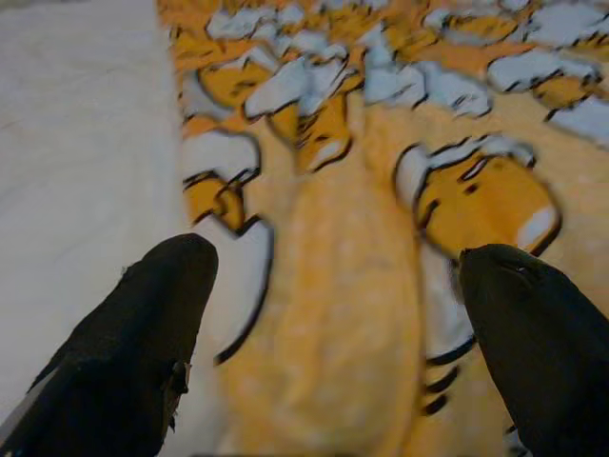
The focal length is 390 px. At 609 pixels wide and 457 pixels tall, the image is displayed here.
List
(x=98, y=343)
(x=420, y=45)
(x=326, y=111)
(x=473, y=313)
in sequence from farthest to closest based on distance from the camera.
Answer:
(x=420, y=45)
(x=326, y=111)
(x=473, y=313)
(x=98, y=343)

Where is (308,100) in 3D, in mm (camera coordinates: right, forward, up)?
(2, 462, 154)

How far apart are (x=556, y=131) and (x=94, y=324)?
474 millimetres

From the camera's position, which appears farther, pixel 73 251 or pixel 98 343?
pixel 73 251

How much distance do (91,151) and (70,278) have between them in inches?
8.09

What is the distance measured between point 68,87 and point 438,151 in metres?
0.580

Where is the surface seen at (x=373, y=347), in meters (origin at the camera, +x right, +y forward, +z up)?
(0.045, 0.270, -0.080)

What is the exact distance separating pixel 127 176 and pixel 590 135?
0.496m

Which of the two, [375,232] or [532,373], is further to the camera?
[375,232]

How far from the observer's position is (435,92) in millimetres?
488

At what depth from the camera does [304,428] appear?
0.256 metres

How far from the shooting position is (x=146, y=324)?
6.6 centimetres

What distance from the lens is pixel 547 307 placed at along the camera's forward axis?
72mm

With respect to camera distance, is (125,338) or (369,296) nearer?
(125,338)

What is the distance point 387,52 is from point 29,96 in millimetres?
550

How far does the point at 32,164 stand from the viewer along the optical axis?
0.462 meters

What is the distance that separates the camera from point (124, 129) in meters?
0.507

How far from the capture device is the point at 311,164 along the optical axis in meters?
0.377

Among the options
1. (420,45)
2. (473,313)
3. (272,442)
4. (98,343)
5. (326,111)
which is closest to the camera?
(98,343)

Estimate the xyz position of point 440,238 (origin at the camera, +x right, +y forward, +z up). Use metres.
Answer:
(0.100, 0.295, -0.005)

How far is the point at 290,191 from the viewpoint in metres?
0.351

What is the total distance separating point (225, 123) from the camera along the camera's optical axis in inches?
17.06

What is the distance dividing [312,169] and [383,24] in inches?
16.63
